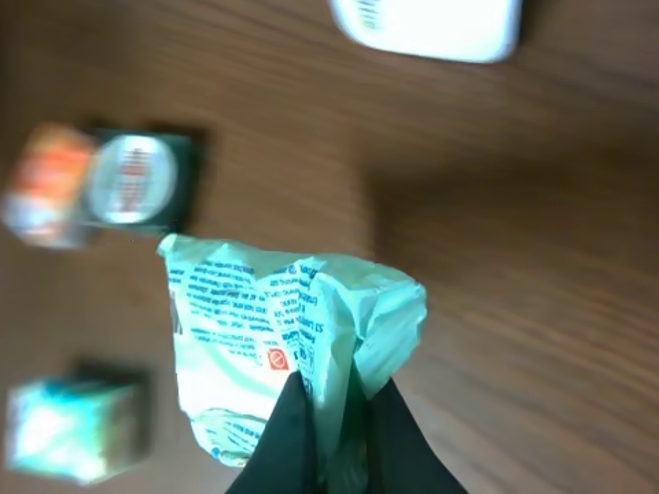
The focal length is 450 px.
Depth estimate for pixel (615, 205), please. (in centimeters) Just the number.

20.3

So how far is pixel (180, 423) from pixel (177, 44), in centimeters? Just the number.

24.8

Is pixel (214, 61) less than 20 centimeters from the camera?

no

